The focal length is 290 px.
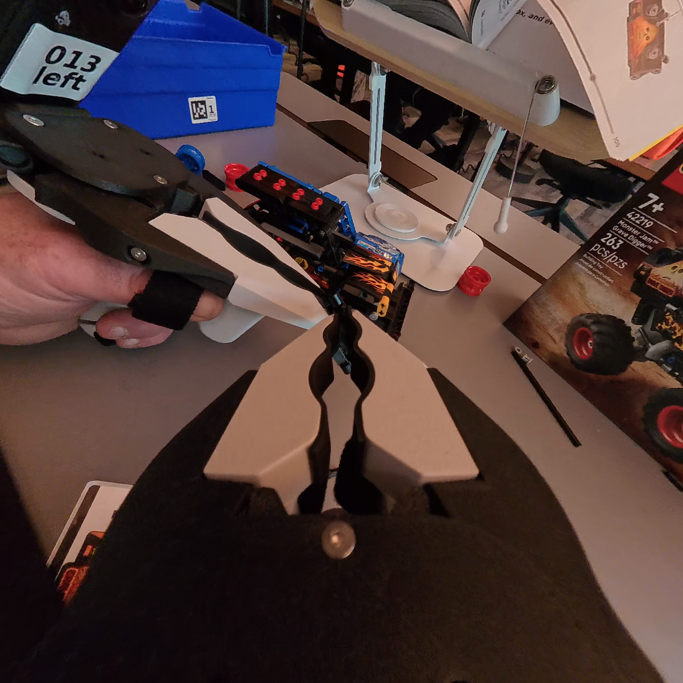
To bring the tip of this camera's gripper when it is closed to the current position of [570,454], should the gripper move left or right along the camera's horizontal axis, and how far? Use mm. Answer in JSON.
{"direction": "right", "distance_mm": 187}

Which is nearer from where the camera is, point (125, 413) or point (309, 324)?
point (309, 324)

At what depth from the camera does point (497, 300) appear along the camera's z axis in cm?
33.7

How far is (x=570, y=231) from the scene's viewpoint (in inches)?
86.08

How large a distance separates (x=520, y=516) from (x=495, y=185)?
10.149ft

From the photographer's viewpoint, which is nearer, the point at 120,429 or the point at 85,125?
the point at 85,125

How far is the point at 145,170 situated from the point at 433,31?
0.241 metres

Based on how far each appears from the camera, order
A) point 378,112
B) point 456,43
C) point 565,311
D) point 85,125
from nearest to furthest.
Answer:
point 85,125 → point 456,43 → point 565,311 → point 378,112

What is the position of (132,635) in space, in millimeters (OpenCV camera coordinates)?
(-29, 40, 39)

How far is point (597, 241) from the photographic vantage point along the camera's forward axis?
0.226 metres

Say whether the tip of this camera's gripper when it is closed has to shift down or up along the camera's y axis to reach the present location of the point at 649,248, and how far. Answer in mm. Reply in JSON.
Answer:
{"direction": "up", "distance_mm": 51}

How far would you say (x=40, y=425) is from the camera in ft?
0.562

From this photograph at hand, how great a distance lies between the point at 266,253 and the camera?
0.166 metres

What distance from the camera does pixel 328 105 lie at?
62.5 centimetres

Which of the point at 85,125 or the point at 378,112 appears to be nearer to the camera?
the point at 85,125

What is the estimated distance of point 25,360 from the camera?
0.191 metres

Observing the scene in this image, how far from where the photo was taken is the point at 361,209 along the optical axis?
0.391 meters

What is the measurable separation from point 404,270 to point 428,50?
0.180m

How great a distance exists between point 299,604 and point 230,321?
0.142 metres

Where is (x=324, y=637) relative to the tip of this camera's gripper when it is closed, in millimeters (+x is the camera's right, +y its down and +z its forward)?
(-3, 56, -113)

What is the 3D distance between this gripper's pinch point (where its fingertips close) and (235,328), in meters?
0.064

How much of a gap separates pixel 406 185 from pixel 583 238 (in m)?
2.309

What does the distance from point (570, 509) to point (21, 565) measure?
0.320m

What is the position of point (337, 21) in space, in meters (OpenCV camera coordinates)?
(-0.004, -0.308, 0.275)

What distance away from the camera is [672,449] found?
23.4cm

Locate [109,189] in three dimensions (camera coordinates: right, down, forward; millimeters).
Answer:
(-94, -61, 116)

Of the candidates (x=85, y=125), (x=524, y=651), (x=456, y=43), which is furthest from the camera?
(x=456, y=43)
